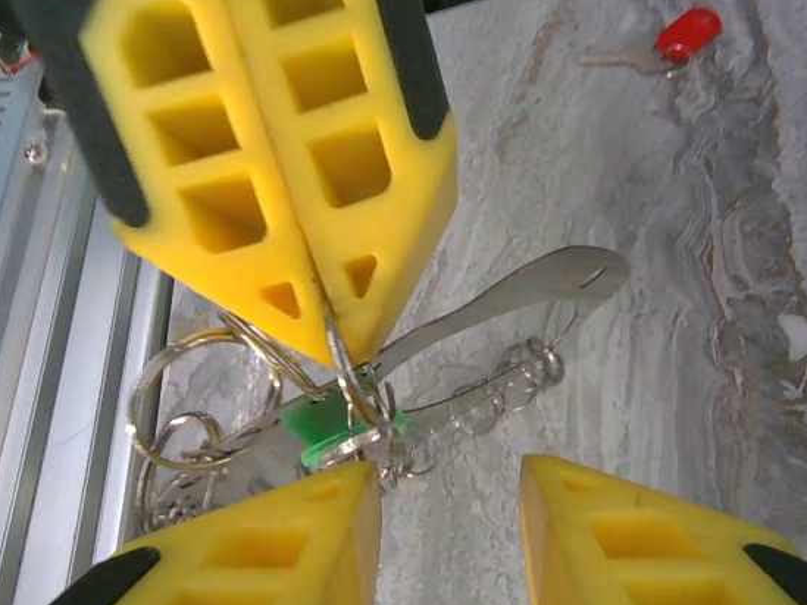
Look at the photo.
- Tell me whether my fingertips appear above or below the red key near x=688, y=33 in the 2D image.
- below
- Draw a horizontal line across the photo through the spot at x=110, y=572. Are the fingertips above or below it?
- above
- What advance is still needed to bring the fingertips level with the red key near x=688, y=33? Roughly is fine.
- approx. 28cm
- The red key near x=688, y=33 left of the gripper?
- no
